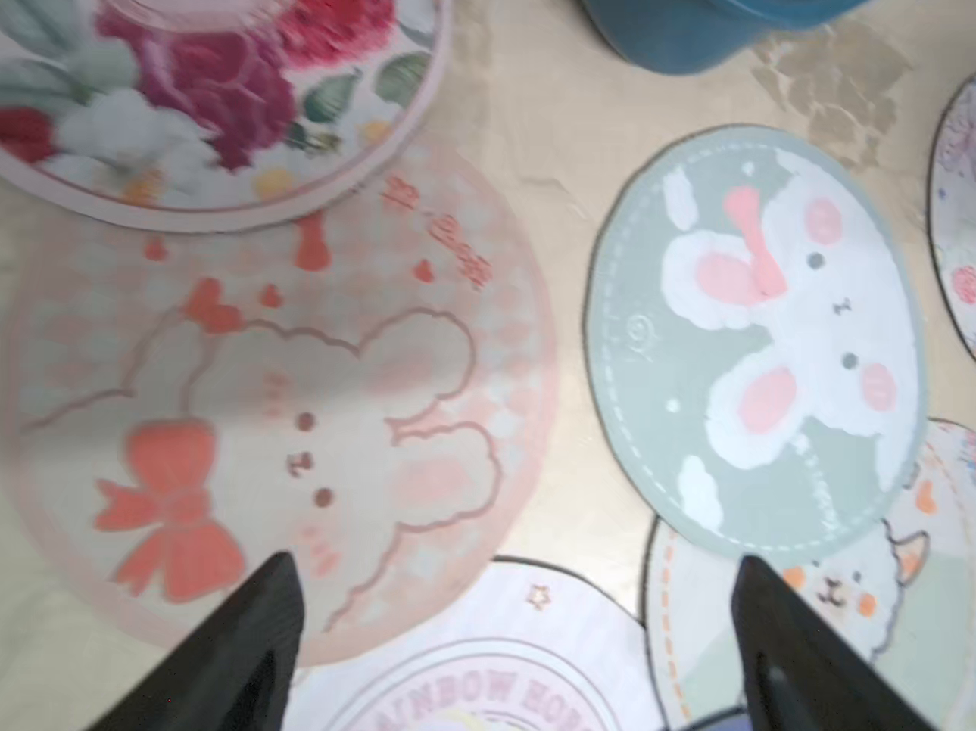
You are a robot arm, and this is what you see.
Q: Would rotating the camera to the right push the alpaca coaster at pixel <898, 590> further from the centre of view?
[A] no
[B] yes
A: [A] no
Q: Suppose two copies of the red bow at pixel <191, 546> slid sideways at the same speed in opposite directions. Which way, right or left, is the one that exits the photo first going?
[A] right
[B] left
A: [B] left
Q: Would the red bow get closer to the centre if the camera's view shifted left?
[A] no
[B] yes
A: [B] yes
